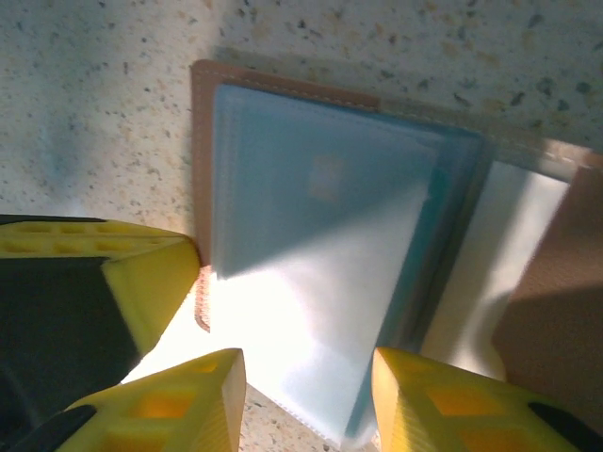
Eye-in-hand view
Depth check: which is nearer the camera, the holder at (x=284, y=236) or the spot at (x=31, y=126)? Tell me briefly.
That's the holder at (x=284, y=236).
please estimate depth for the spot at (x=295, y=217)
Tell me briefly.
3.8 inches or so.
What depth would a depth sensor at the camera report for the spot at (x=452, y=262)? Tell me briefly.
3.5 inches, roughly.
The spot at (x=162, y=56) — depth? Tell me briefly.
About 4.8 inches from the camera.
